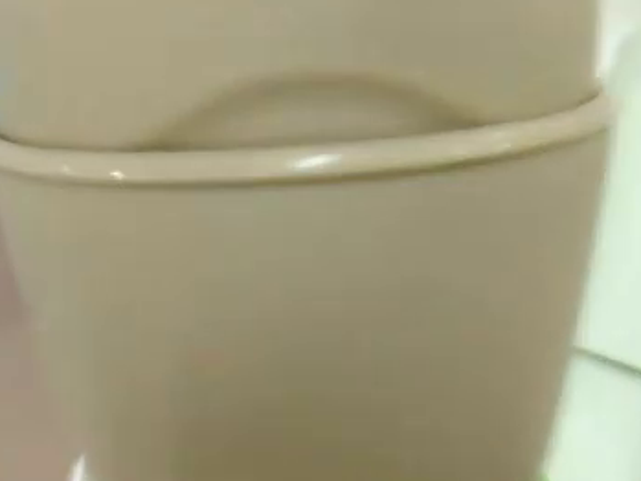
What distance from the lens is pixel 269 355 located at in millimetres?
66

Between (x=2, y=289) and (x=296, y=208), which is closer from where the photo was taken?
(x=296, y=208)

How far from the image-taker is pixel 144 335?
66mm

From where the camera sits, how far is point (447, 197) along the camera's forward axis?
6.2 centimetres

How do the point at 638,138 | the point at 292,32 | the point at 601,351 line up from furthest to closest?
the point at 638,138 → the point at 601,351 → the point at 292,32

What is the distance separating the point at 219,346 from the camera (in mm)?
66

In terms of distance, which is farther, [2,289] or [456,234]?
[2,289]

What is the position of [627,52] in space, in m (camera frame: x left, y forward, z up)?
(-0.291, 0.567, 0.176)

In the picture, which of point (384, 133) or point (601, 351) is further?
point (601, 351)

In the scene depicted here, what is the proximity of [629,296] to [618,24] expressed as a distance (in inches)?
10.95

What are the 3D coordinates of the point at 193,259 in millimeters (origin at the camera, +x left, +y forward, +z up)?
(12, 62, -2)

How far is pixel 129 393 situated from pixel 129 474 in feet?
0.046

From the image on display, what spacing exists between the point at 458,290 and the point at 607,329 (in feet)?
1.449

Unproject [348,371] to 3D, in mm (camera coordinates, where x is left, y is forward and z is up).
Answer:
(-3, 68, -13)

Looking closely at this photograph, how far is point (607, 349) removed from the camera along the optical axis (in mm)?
451

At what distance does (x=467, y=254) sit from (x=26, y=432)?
44.6cm

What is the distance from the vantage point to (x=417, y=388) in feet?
0.230

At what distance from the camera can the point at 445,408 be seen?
0.073 m

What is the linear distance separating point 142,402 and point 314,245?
27 mm

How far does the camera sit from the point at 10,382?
1.454 feet

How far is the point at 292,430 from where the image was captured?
0.070 metres

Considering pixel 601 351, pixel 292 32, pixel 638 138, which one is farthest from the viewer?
pixel 638 138
